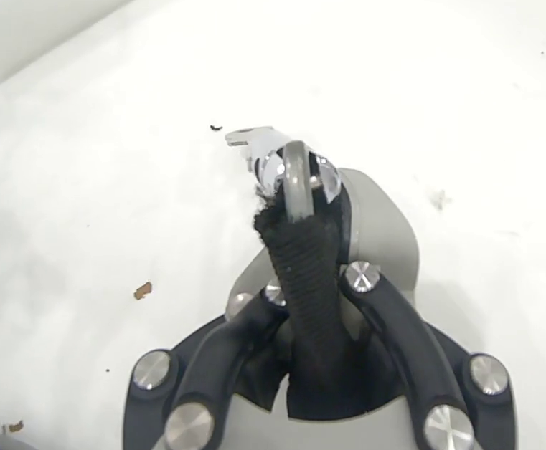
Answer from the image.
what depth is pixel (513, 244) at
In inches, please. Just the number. 4.8
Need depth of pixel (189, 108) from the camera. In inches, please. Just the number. 7.8
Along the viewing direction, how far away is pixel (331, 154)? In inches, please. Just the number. 6.4
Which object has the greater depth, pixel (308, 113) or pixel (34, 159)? pixel (34, 159)
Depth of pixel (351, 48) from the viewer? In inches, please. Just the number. 7.1
